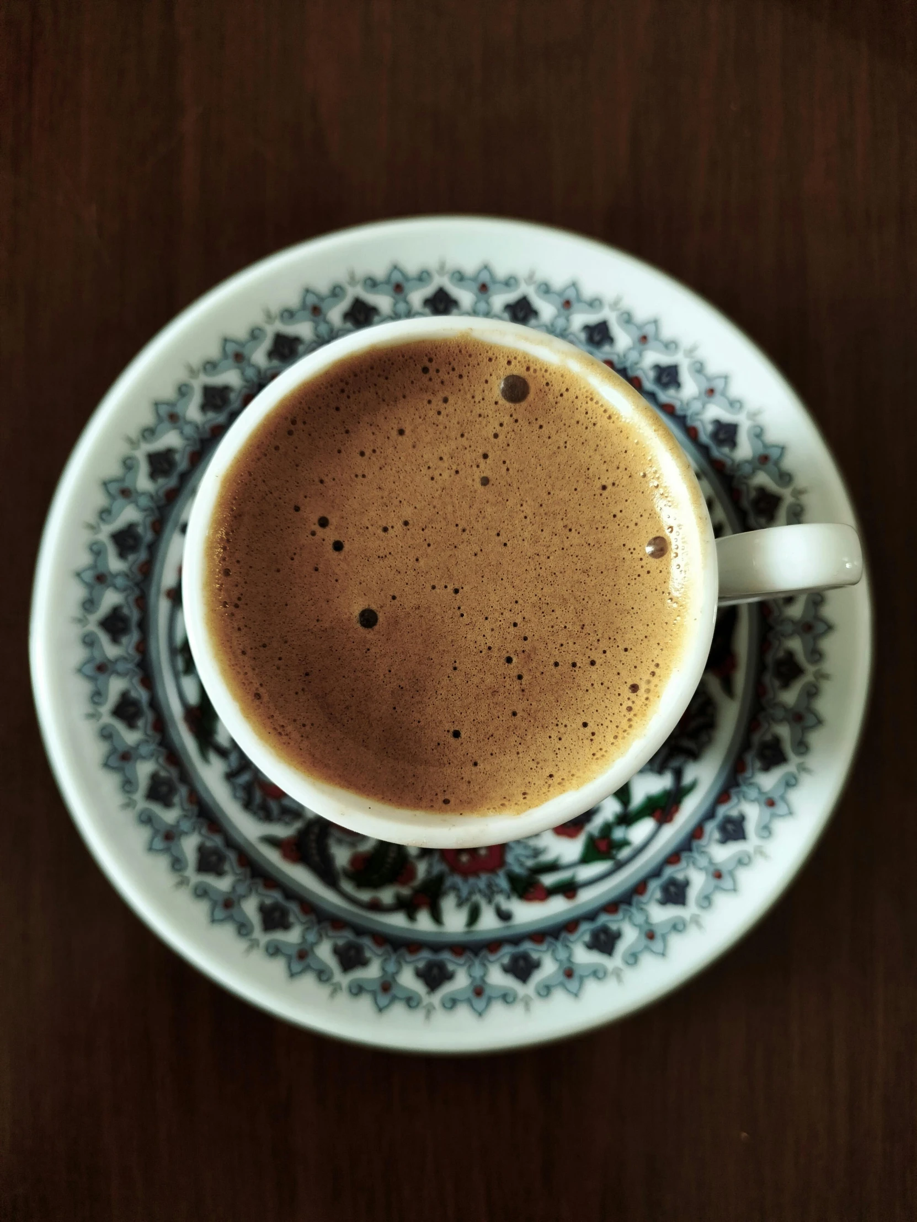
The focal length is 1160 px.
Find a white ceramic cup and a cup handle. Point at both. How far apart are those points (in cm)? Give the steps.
White ceramic cup: pixel (710, 585), depth ≈ 14.4 cm
Cup handle: pixel (788, 561), depth ≈ 13.7 cm
Difference across the image ≈ 0.8 cm
Depth difference = 14.4 - 13.7 = 0.7 cm
Total distance = sqrt(difference across the image^2 + depth difference^2) = sqrt(0.8^2 + 0.7^2) = 1.1 cm
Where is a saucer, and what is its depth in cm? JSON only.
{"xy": [440, 902], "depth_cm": 16.4}
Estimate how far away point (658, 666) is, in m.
0.153
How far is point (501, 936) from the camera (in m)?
0.163
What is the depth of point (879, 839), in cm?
17.8
